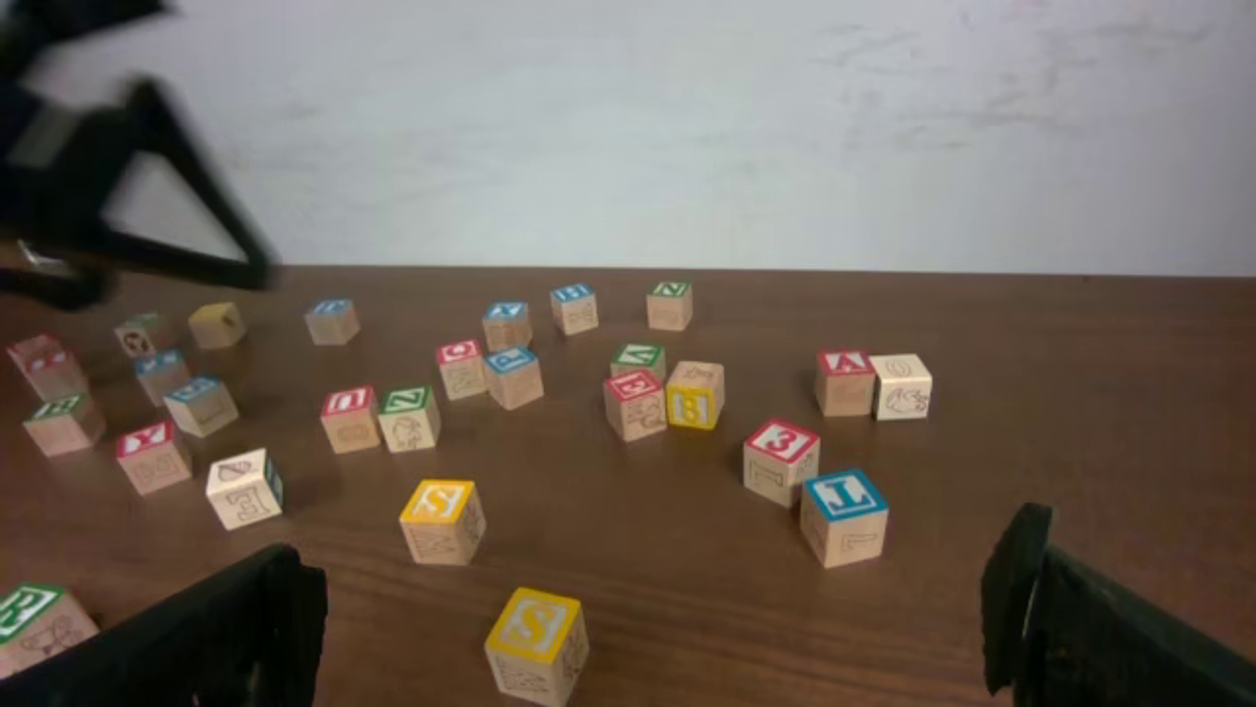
Suppose the green-faced cube @ <407, 411> gets carried past the red-and-white cube @ <782, 448> to its far side. Would it go left or right across the image?
A: right
B: left
A
If this picture were projected onto a screen, which side would the green-faced cube @ <407, 411> be on for the audience in front: right or left?
A: left
B: right
A
